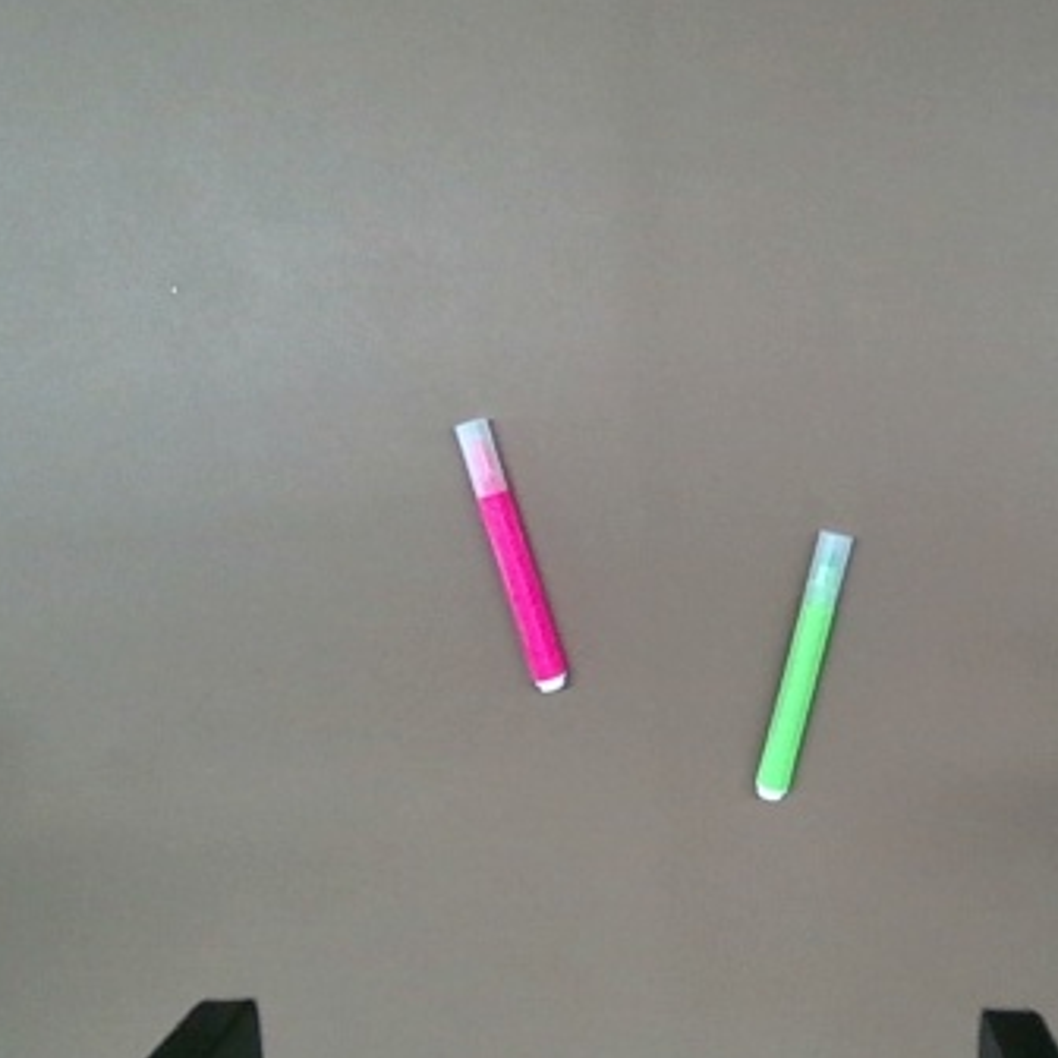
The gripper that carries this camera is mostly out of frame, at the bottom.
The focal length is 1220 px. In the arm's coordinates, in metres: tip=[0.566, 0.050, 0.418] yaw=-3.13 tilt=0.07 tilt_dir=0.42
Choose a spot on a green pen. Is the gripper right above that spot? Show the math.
Green pen: pixel (836, 546)
Spot straight below the gripper: (738, 595)
Gap right in the image: about 0.045 m
Gap up in the image: about 0.023 m
Image right, in the arm's axes = (cos(yaw), sin(yaw)) = (cos(-3.13), sin(-3.13)) = (-1.000, -0.012)
Image up, in the arm's axes = (-sin(yaw), cos(yaw)) = (0.012, -1.000)
Move = gap right * image right + gap up * image up = 0.045 * (-1.000, -0.012) + 0.023 * (0.012, -1.000) = (-0.045, -0.024) m
New position = tip + move = (0.566, 0.050) + (-0.045, -0.024) = (0.521, 0.026) m
Distance to move = sqrt((-0.045)^2 + (-0.024)^2) = 0.051 m
Lined up (within 0.02 m)? 0.051 >= 0.02, so no
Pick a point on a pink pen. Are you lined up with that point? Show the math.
Pink pen: pixel (477, 442)
Spot straight below the gripper: (738, 595)
Gap right in the image: about -0.121 m
Gap up in the image: about 0.072 m
Image right, in the arm's axes = (cos(yaw), sin(yaw)) = (cos(-3.13), sin(-3.13)) = (-1.000, -0.012)
Image up, in the arm's axes = (-sin(yaw), cos(yaw)) = (0.012, -1.000)
Move = gap right * image right + gap up * image up = -0.121 * (-1.000, -0.012) + 0.072 * (0.012, -1.000) = (0.122, -0.071) m
New position = tip + move = (0.566, 0.050) + (0.122, -0.071) = (0.688, -0.021) m
Distance to move = sqrt(0.122^2 + (-0.071)^2) = 0.141 m
Lined up (within 0.02 m)? 0.141 >= 0.02, so no
